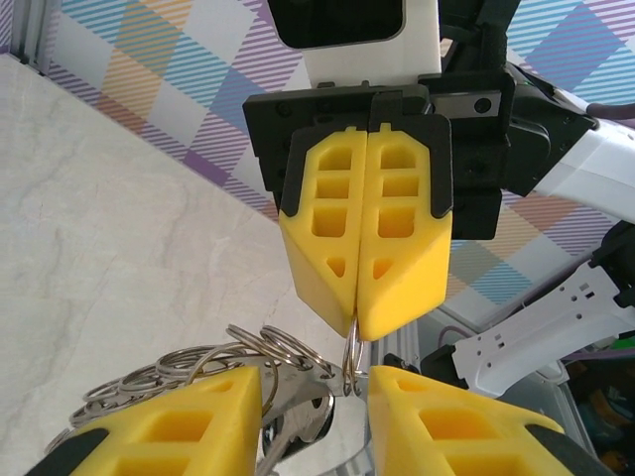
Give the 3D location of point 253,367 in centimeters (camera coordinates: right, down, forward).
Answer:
(-1.3, 2.9, 8.8)

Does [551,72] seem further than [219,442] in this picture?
Yes

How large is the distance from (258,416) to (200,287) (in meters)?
0.45

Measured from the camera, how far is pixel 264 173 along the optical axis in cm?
17.0

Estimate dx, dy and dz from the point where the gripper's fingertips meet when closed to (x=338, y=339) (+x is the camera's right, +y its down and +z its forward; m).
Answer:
(0.041, 0.120, 0.508)

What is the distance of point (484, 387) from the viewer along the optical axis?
1.491 ft

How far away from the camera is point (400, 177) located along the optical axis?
0.12 m

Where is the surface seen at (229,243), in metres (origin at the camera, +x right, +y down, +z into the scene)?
(-0.126, 0.006, 0.600)

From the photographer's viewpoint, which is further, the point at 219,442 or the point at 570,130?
the point at 570,130

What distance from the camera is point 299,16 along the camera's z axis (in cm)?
13.0

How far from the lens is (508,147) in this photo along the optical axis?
14.9cm

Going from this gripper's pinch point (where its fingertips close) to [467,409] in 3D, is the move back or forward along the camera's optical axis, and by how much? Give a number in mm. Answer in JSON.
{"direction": "back", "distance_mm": 22}

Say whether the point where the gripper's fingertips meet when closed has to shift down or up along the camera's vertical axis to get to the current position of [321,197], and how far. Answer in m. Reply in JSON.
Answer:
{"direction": "up", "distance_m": 0.048}

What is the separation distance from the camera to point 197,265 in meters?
0.54

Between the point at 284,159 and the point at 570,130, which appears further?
the point at 570,130

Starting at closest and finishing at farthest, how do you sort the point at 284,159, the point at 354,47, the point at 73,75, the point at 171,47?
the point at 354,47 → the point at 284,159 → the point at 171,47 → the point at 73,75

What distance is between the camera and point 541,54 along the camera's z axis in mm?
546

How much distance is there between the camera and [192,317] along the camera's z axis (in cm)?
48.1

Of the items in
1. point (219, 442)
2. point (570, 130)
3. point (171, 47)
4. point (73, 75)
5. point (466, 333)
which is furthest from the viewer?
point (466, 333)

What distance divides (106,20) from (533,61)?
0.65 metres

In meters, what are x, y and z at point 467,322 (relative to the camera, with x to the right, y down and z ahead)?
(0.343, 0.184, 0.853)

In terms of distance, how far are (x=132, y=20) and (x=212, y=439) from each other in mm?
709

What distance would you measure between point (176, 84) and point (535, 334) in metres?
0.64

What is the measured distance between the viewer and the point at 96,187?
52.4cm

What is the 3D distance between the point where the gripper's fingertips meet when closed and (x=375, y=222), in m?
0.05

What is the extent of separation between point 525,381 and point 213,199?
0.75 meters

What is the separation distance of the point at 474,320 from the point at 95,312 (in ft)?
2.46
